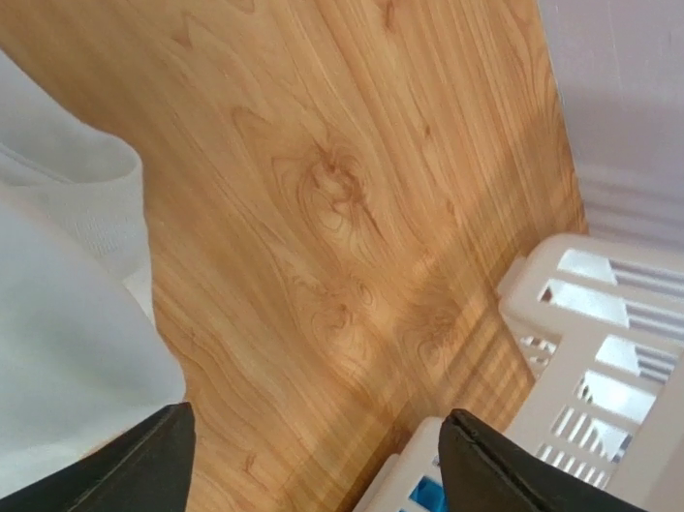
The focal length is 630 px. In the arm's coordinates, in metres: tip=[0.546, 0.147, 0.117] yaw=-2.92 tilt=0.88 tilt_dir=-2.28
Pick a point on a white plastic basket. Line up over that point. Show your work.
White plastic basket: pixel (680, 345)
Going straight down, the gripper lands at: (125, 319)
Error right in the image ~ 0.195 m
Error up in the image ~ -0.033 m
Image right, in the arm's axes = (cos(yaw), sin(yaw)) = (cos(-2.92), sin(-2.92)) = (-0.976, -0.220)
Image up, in the arm's axes = (-sin(yaw), cos(yaw)) = (0.220, -0.976)
Move = error right * image right + error up * image up = 0.195 * (-0.976, -0.220) + (-0.033) * (0.220, -0.976) = (-0.198, -0.011) m
Goal = tip + move = (0.546, 0.147) + (-0.198, -0.011) = (0.348, 0.136) m
Length of the move = sqrt((-0.198)**2 + (-0.011)**2) = 0.198 m
Lined up before moving (within 0.02 m)? 0.198 >= 0.02, so no
